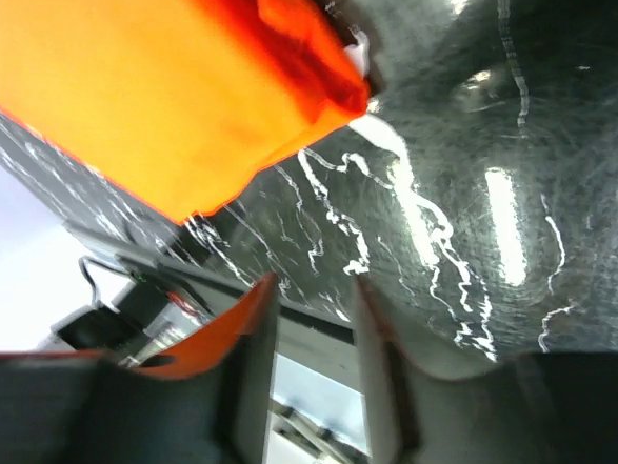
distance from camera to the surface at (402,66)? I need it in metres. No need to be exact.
about 0.12 metres

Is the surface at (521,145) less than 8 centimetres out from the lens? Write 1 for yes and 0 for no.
0

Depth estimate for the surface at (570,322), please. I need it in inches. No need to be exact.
about 7 inches

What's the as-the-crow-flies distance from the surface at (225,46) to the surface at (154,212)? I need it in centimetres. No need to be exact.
about 29 centimetres

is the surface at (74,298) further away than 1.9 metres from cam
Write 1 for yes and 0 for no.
0

